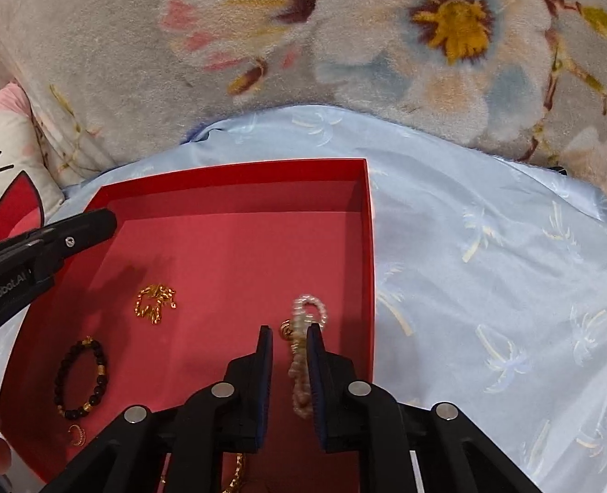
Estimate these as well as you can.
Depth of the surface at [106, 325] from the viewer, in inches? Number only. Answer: 7.1
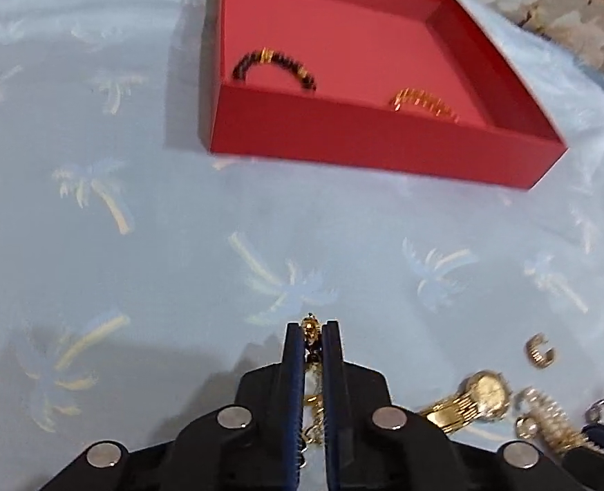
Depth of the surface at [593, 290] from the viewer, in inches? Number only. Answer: 9.5
